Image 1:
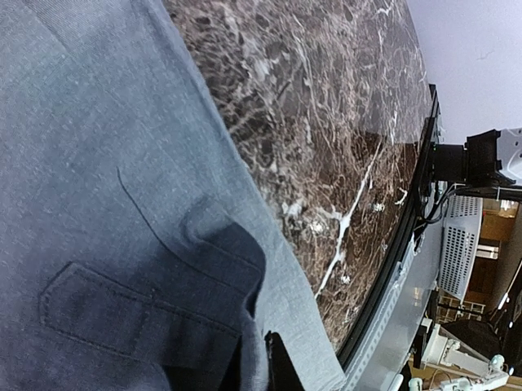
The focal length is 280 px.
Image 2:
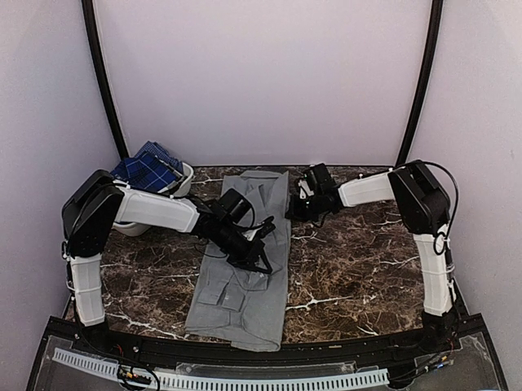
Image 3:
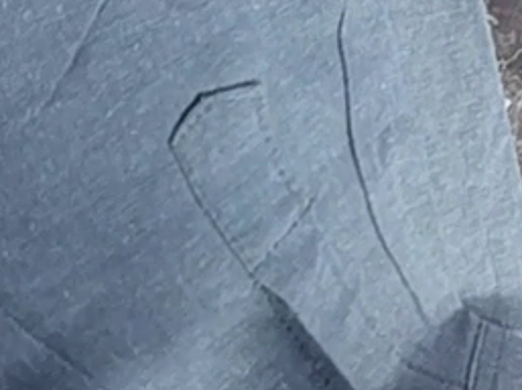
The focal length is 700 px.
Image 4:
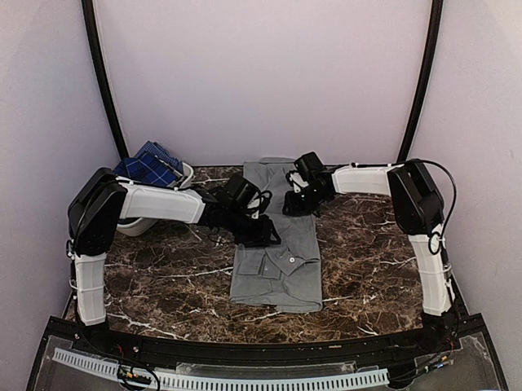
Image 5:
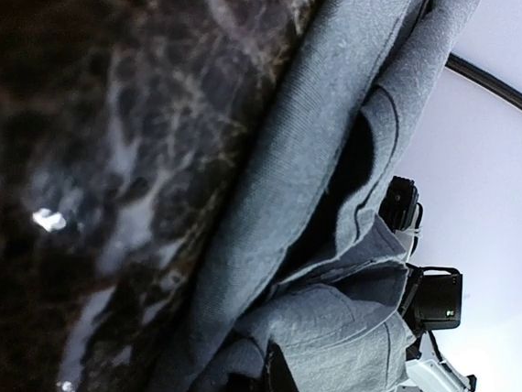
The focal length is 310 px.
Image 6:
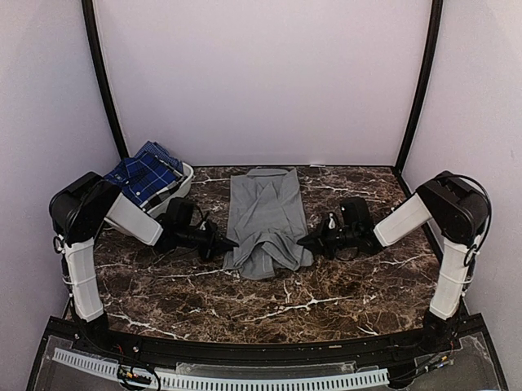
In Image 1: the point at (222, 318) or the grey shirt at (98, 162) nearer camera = grey shirt at (98, 162)
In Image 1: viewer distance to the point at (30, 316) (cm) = 6.3
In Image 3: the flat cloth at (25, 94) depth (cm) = 11.3
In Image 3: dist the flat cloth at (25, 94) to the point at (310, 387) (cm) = 8.1
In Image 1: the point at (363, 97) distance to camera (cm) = 21.8
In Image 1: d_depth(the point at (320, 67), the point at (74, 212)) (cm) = 9.5
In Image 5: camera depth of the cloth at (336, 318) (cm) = 10.4
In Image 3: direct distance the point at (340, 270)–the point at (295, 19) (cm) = 5.7
